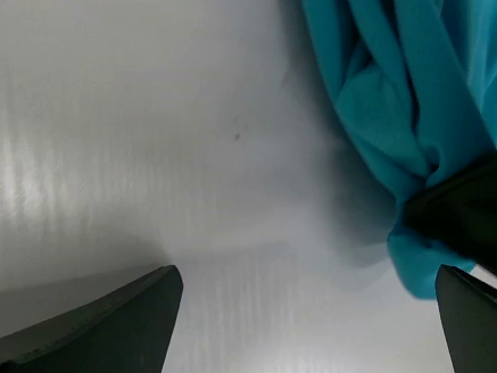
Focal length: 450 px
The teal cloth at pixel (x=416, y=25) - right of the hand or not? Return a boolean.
true
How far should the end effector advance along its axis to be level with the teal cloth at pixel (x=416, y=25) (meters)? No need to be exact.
0.07 meters
